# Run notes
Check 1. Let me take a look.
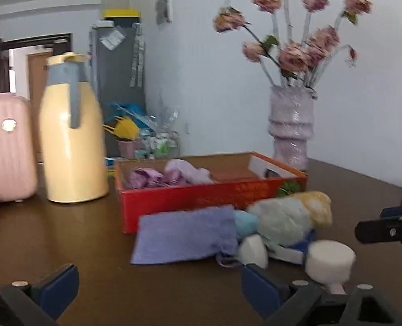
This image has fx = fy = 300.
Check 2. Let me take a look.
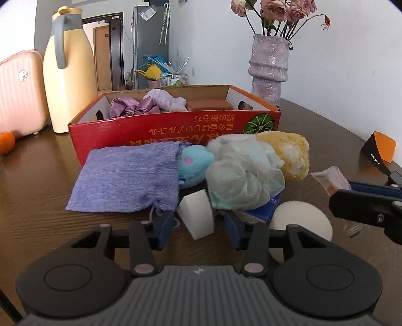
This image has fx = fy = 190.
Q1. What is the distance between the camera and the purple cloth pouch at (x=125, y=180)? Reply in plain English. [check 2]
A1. The depth is 0.175 m.

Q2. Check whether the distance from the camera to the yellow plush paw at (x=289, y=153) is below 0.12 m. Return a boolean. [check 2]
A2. False

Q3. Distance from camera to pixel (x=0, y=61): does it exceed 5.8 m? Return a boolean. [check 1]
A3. False

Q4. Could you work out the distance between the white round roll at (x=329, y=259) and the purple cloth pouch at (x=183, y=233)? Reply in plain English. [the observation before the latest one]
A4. I'd say 0.183 m.

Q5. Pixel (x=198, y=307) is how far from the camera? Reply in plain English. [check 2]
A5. Looks like 0.042 m.

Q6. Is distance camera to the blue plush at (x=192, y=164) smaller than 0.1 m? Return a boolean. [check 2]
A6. False

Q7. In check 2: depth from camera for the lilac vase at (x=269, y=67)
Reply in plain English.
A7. That's 0.486 m.

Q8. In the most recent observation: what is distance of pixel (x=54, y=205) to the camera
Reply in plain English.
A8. It's 0.176 m away.

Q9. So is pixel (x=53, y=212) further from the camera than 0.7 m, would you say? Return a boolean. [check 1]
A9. False

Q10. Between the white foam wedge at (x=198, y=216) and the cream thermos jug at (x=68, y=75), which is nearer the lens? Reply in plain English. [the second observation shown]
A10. That's the white foam wedge.

